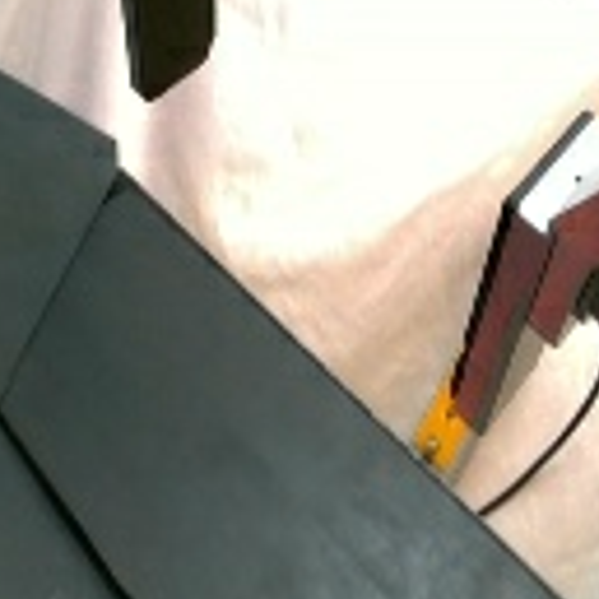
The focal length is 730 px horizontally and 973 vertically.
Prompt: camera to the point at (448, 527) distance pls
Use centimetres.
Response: Roughly 50 cm from the viewpoint.

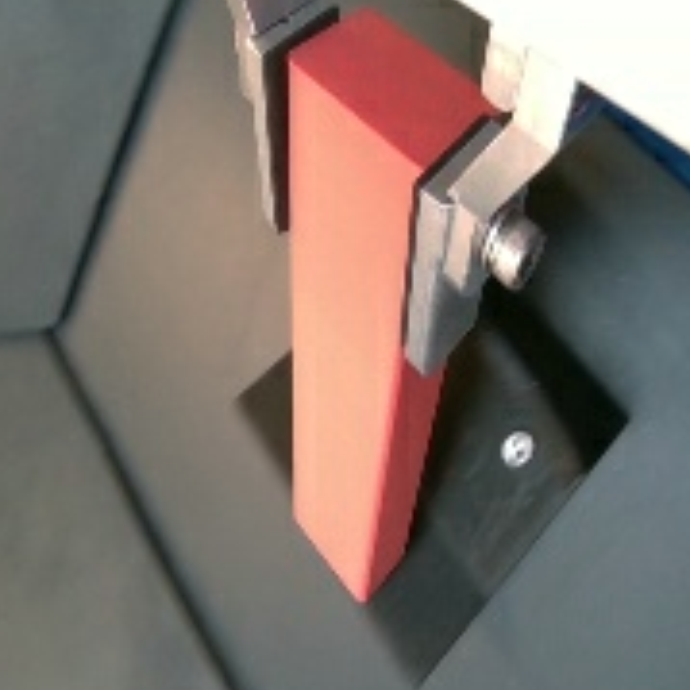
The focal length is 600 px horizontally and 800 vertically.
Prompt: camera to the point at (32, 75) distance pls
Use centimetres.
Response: Roughly 33 cm from the viewpoint.

